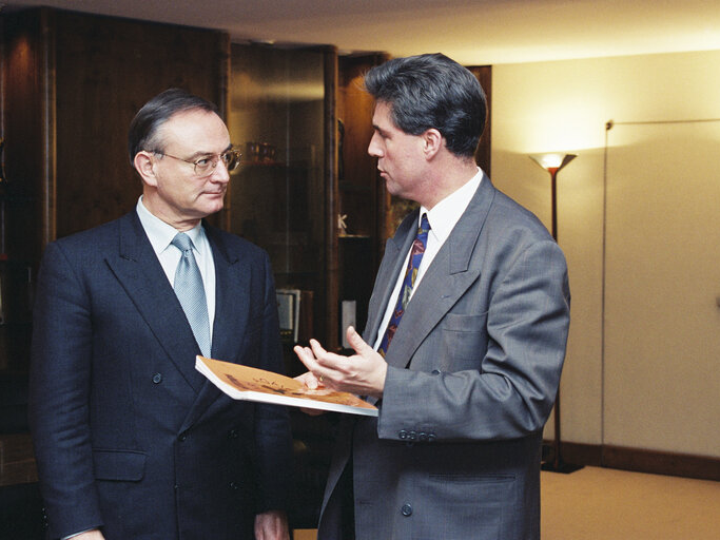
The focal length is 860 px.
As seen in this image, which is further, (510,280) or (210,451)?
(210,451)

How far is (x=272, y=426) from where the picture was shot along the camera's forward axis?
2148 mm

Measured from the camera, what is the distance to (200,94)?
5.44 meters

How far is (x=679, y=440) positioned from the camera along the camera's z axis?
6.17 meters

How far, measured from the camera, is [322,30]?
5.42m

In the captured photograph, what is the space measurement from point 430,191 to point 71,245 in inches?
32.2

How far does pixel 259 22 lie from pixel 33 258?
1927mm

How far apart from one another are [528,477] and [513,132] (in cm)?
513

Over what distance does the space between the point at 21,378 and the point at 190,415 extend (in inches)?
70.5

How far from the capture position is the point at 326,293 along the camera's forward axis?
603cm

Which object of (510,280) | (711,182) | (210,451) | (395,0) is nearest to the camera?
(510,280)

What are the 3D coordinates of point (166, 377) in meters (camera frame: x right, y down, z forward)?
(-0.43, 0.24, 1.93)

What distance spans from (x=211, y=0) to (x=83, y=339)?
3.25 metres

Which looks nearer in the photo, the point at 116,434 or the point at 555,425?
the point at 116,434

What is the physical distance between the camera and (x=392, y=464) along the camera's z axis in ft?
5.96

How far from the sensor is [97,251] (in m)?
1.96

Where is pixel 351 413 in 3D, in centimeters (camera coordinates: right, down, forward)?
(-2, 31, 186)

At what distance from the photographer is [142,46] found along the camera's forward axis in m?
5.23

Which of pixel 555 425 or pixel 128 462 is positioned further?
pixel 555 425

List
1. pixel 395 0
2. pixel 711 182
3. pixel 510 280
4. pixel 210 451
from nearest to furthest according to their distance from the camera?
pixel 510 280
pixel 210 451
pixel 395 0
pixel 711 182

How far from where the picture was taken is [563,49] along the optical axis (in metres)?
6.03

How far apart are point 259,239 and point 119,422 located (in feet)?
13.1

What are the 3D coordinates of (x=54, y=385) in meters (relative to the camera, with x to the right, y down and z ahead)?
(-0.66, 0.25, 1.86)
